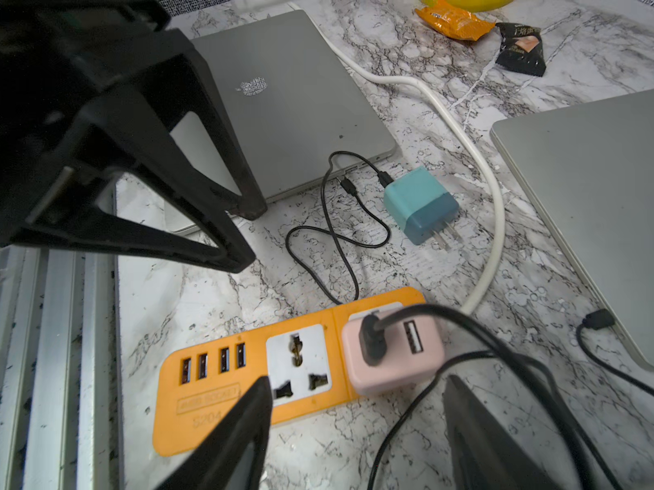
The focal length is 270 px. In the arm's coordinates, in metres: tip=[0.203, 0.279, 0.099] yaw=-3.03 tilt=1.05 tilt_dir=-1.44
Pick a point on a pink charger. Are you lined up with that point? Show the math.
Pink charger: at (414, 358)
Where the gripper would land, going straight down: (363, 400)
Gap right in the picture ≈ 0.021 m
Gap up in the picture ≈ 0.013 m
Picture right, in the arm's axes = (cos(yaw), sin(yaw)) = (cos(-3.03), sin(-3.03)) = (-0.994, -0.111)
Picture up, in the arm's axes = (-sin(yaw), cos(yaw)) = (0.111, -0.994)
Move = gap right × picture right + gap up × picture up = 0.021 × (-0.994, -0.111) + 0.013 × (0.111, -0.994) = (-0.019, -0.015) m
New position = tip + move = (0.203, 0.279) + (-0.019, -0.015) = (0.184, 0.264) m
Length of the move = √((-0.019)² + (-0.015)²) = 0.024 m
Lined up (within 0.02 m)? 0.024 ≥ 0.02, so no
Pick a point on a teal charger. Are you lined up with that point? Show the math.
Teal charger: at (422, 206)
Where the gripper would land, going straight down: (363, 400)
Gap right in the picture ≈ 0.044 m
Gap up in the picture ≈ 0.124 m
Picture right, in the arm's axes = (cos(yaw), sin(yaw)) = (cos(-3.03), sin(-3.03)) = (-0.994, -0.111)
Picture up, in the arm's axes = (-sin(yaw), cos(yaw)) = (0.111, -0.994)
Move = gap right × picture right + gap up × picture up = 0.044 × (-0.994, -0.111) + 0.124 × (0.111, -0.994) = (-0.030, -0.128) m
New position = tip + move = (0.203, 0.279) + (-0.030, -0.128) = (0.173, 0.151) m
Length of the move = √((-0.030)² + (-0.128)²) = 0.131 m
Lined up (within 0.02 m)? 0.131 ≥ 0.02, so no
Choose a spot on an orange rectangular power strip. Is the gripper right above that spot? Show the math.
Orange rectangular power strip: at (207, 373)
Where the gripper would land, going straight down: (363, 400)
Gap right in the picture ≈ -0.090 m
Gap up in the picture ≈ 0.015 m
Picture right, in the arm's axes = (cos(yaw), sin(yaw)) = (cos(-3.03), sin(-3.03)) = (-0.994, -0.111)
Picture up, in the arm's axes = (-sin(yaw), cos(yaw)) = (0.111, -0.994)
Move = gap right × picture right + gap up × picture up = -0.090 × (-0.994, -0.111) + 0.015 × (0.111, -0.994) = (0.091, -0.005) m
New position = tip + move = (0.203, 0.279) + (0.091, -0.005) = (0.294, 0.274) m
Length of the move = √(0.091² + (-0.005)²) = 0.091 m
Lined up (within 0.02 m)? 0.091 ≥ 0.02, so no
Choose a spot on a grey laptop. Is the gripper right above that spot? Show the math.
Grey laptop: at (637, 170)
Where the gripper would land, going straight down: (363, 400)
Gap right in the picture ≈ 0.232 m
Gap up in the picture ≈ 0.164 m
Picture right, in the arm's axes = (cos(yaw), sin(yaw)) = (cos(-3.03), sin(-3.03)) = (-0.994, -0.111)
Picture up, in the arm's axes = (-sin(yaw), cos(yaw)) = (0.111, -0.994)
Move = gap right × picture right + gap up × picture up = 0.232 × (-0.994, -0.111) + 0.164 × (0.111, -0.994) = (-0.212, -0.189) m
New position = tip + move = (0.203, 0.279) + (-0.212, -0.189) = (-0.009, 0.090) m
Length of the move = √((-0.212)² + (-0.189)²) = 0.284 m
Lined up (within 0.02 m)? 0.284 ≥ 0.02, so no
